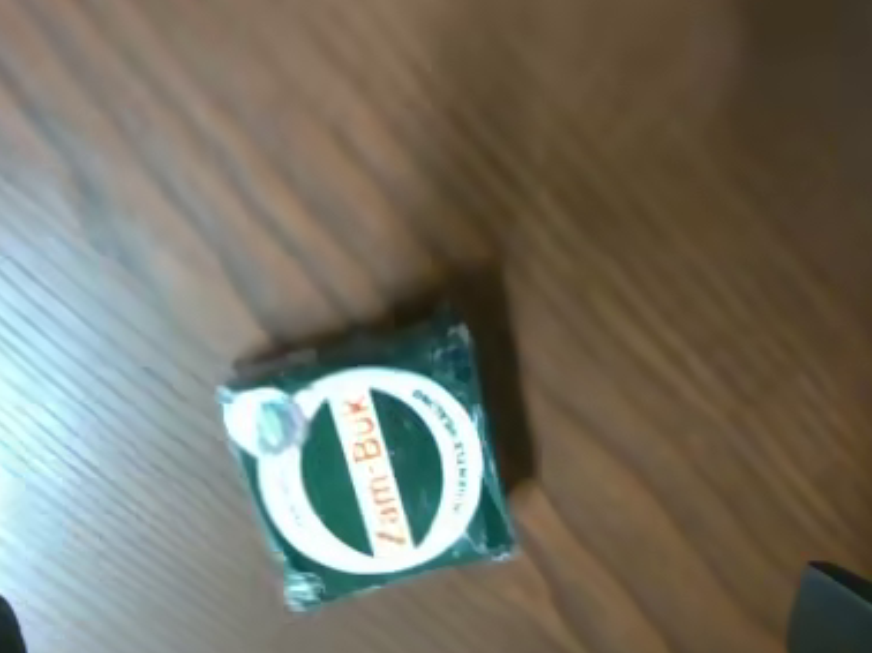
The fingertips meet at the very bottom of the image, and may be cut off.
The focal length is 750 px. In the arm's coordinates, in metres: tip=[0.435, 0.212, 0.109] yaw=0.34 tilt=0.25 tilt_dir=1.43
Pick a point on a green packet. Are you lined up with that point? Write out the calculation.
Green packet: at (356, 418)
Spot straight below the gripper: (345, 440)
Gap right in the image ≈ 0.003 m
Gap up in the image ≈ 0.005 m
Image right, in the arm's axes = (cos(yaw), sin(yaw)) = (cos(0.34), sin(0.34)) = (0.943, 0.333)
Image up, in the arm's axes = (-sin(yaw), cos(yaw)) = (-0.333, 0.943)
Move = gap right * image right + gap up * image up = 0.003 * (0.943, 0.333) + 0.005 * (-0.333, 0.943) = (0.001, 0.006) m
Target = tip + move = (0.435, 0.212) + (0.001, 0.006) = (0.436, 0.218) m
Distance to move = sqrt(0.001^2 + 0.006^2) = 0.006 m
Lined up (within 0.02 m)? 0.006 < 0.02, so yes
